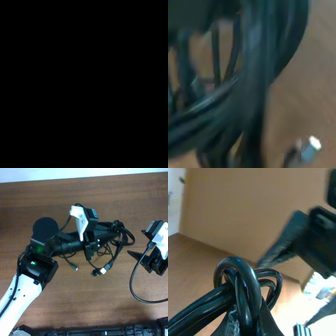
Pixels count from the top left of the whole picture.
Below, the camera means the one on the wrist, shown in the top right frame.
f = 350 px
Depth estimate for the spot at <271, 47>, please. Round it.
Approximately 11cm.
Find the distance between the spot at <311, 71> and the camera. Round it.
Approximately 59cm.
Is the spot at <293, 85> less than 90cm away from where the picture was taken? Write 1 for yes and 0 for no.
1
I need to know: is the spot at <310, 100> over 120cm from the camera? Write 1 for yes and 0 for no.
0
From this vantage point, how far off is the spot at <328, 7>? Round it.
Approximately 68cm.
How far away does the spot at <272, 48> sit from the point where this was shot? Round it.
Approximately 11cm.
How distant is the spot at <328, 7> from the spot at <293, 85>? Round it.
Approximately 21cm.
